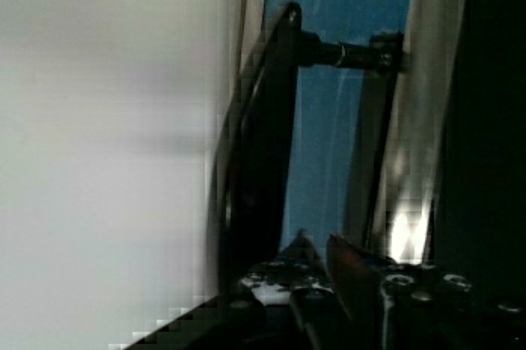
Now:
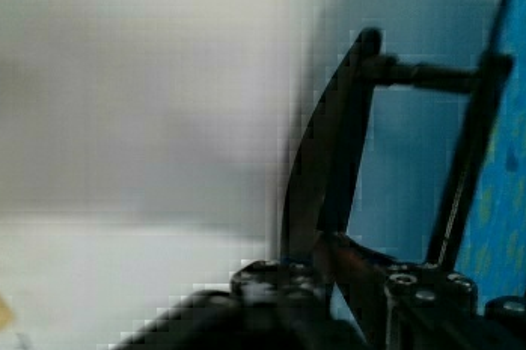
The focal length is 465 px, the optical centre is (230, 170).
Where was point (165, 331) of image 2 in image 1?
on the gripper
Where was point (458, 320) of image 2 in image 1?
on the gripper
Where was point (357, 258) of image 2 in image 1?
on the gripper
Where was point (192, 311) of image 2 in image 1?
on the gripper
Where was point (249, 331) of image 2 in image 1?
on the gripper
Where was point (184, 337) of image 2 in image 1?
on the gripper
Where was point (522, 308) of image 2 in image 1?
on the gripper
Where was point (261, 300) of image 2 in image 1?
on the gripper
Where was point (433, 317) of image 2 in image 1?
on the gripper
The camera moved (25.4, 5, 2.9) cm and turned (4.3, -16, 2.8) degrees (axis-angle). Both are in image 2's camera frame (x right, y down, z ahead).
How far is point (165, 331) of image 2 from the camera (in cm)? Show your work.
In image 1: it moves with the camera, so can't triangulate
Depth by eye ≈ 10.5 cm
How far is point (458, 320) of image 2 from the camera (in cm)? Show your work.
In image 1: it moves with the camera, so can't triangulate
Depth by eye ≈ 9.9 cm
